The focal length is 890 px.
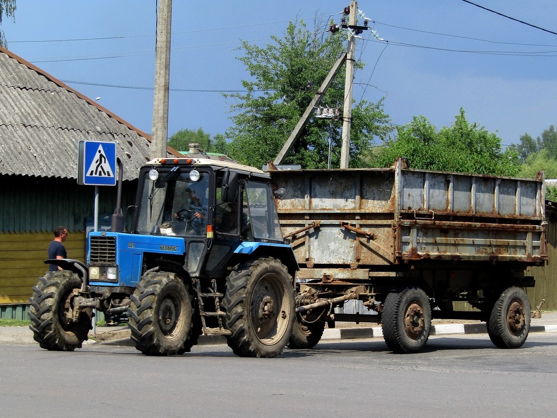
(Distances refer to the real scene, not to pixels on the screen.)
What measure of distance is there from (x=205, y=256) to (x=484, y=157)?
34921 millimetres

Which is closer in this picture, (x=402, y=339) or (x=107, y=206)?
(x=402, y=339)

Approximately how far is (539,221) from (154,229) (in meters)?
7.18

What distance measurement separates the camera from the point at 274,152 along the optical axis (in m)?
39.7

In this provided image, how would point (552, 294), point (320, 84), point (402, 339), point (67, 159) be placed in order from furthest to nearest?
point (320, 84) > point (552, 294) > point (67, 159) > point (402, 339)

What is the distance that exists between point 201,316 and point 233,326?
0.42 metres

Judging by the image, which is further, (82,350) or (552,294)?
(552,294)

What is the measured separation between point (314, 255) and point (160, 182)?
10.2 feet

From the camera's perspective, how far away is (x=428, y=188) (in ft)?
43.3

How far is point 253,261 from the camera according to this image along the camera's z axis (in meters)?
11.3

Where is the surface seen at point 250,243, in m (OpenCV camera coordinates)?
(-0.36, 0.45, 11.49)

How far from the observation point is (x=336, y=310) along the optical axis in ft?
57.5

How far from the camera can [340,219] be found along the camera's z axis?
43.8 feet

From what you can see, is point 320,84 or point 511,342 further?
point 320,84

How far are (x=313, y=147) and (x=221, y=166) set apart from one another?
93.1ft

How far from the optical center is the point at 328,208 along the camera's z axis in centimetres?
1346

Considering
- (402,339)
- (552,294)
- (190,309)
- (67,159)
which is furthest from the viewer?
(552,294)

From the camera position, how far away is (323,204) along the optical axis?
13524mm

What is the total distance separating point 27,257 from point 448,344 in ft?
26.8

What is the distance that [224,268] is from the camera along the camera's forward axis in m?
11.2

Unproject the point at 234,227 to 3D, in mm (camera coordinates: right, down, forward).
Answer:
(-568, 234, 11374)

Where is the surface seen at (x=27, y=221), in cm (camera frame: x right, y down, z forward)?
(-488, 23, 1723)

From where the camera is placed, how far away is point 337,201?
13399mm
